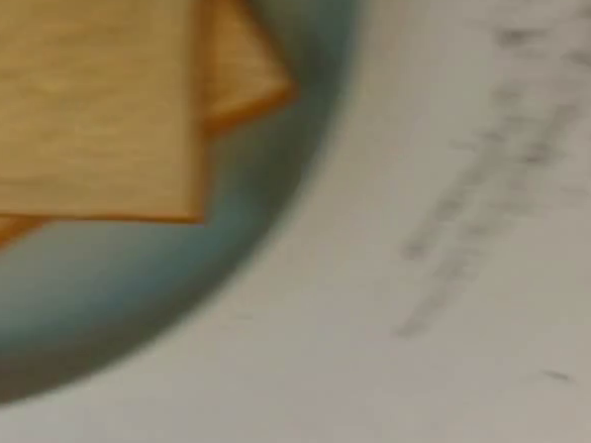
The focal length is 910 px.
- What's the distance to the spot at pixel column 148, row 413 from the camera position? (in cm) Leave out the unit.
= 25.9
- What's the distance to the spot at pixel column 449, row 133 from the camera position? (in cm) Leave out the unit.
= 25.9
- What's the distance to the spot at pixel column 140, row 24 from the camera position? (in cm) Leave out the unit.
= 21.8
